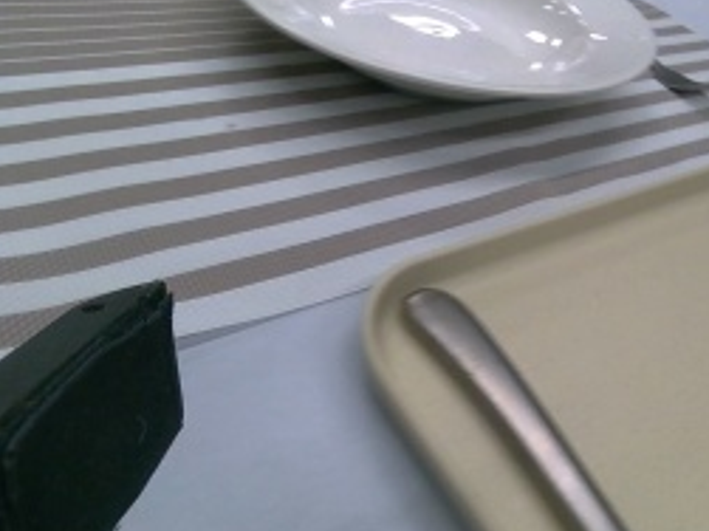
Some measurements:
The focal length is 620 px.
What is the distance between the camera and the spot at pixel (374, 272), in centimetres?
20.0 cm
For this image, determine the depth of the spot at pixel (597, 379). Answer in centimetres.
17.5 cm
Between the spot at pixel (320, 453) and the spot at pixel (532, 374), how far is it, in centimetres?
6.6 cm
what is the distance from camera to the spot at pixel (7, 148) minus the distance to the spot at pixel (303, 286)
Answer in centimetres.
3.0 cm
